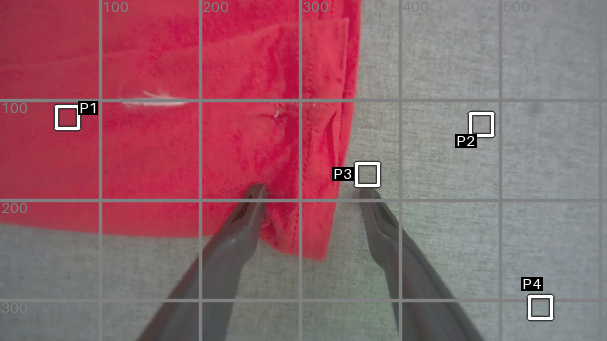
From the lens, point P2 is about 3.9 inches away.
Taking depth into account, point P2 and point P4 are 3.5 inches apart.
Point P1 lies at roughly 3.8 inches from the camera.
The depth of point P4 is 4.0 inches.
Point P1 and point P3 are 5.0 inches apart.
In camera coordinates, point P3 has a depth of 3.9 inches.
